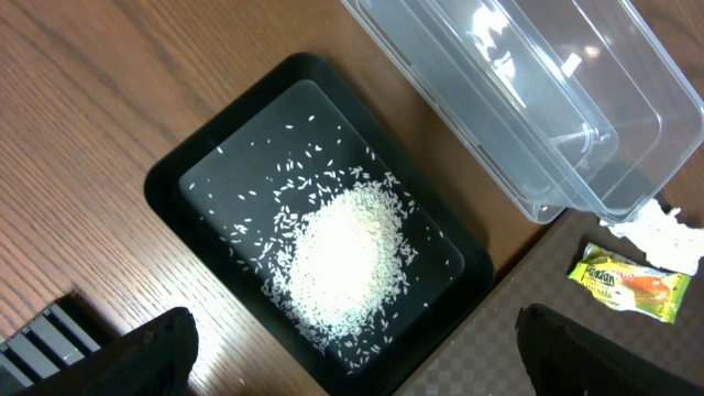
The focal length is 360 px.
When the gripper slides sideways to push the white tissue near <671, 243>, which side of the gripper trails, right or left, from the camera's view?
left
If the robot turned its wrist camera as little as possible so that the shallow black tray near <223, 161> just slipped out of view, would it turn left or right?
right
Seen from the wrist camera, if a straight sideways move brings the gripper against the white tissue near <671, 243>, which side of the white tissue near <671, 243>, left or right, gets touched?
left
